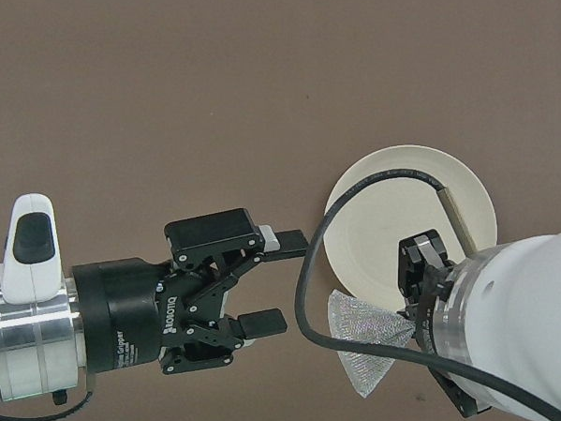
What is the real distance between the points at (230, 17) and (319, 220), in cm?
31.0
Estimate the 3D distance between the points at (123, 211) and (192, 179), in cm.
10.2
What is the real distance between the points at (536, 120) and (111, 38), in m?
0.595
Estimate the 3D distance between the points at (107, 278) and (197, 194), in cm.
45.4
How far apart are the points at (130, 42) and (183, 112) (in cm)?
12.4
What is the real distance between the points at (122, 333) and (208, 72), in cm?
54.9
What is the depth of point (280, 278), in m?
0.851
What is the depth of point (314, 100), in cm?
88.1
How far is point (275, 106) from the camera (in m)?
0.879
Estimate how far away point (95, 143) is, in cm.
87.7
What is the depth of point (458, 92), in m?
0.881
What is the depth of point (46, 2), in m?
0.889
